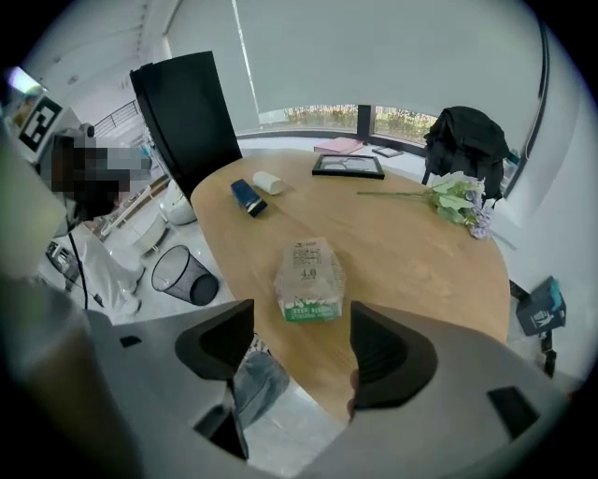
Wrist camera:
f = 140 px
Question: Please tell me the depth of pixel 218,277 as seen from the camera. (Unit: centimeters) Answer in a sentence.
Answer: Pixel 218,277 is at a depth of 70.9 cm.

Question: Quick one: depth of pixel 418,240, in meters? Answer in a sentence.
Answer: In camera coordinates, pixel 418,240 has a depth of 0.207 m.

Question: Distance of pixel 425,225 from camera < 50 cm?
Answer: Yes.

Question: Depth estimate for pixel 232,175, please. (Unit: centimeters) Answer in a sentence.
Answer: In this image, the depth of pixel 232,175 is roughly 49.1 cm.

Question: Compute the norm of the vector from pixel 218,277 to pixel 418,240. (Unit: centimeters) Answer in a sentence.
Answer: distance from pixel 218,277 to pixel 418,240 is roughly 86.2 cm

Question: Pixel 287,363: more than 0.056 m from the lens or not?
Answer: Yes.

